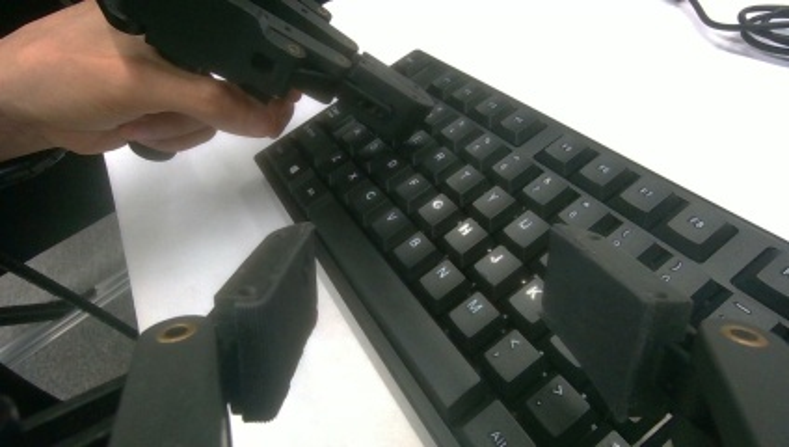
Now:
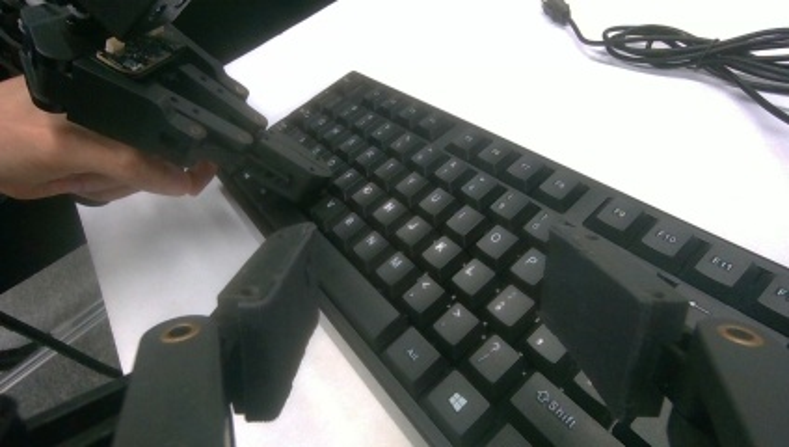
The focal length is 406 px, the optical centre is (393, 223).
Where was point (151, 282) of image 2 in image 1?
[185, 284]
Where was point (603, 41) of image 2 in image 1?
[739, 25]
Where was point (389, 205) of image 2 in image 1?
[466, 227]
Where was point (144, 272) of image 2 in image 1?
[177, 272]
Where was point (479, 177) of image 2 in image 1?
[583, 201]
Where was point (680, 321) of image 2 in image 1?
on the gripper
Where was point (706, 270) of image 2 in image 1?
out of view
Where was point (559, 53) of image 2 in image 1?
[672, 38]
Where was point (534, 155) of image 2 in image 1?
[657, 176]
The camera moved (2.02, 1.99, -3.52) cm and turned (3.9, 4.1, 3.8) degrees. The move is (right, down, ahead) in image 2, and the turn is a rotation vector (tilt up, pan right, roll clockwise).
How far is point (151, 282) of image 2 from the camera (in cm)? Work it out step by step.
In image 1: (185, 284)
Lens distortion: small
Without the rotation = (185, 284) rotated by (-3.9, -4.1, -3.8) degrees = (149, 331)
Parallax in y = 331 - 282 = 49 px
Pixels from centre = 331 - 223 = 108 px
Depth = (focal length * move down - pixels from centre * move ahead) / parallax = (406 * 1.99 - 108 * (-3.52)) / 49 = (807.94 - (-380.16)) / 49 = 1188.1 / 49 = 24.2 cm
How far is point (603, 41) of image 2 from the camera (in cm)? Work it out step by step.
In image 1: (739, 25)
Lens distortion: small
Without the rotation = (739, 25) rotated by (-3.9, -4.1, -3.8) degrees = (671, 48)
Parallax in x = 671 - 603 = 68 px
Pixels from centre = 671 - 393 = 278 px
Depth = (focal length * move right - pixels from centre * move ahead) / parallax = (406 * 2.02 - 278 * (-3.52)) / 68 = (820.12 - (-978.56)) / 68 = 1798.68 / 68 = 26.5 cm
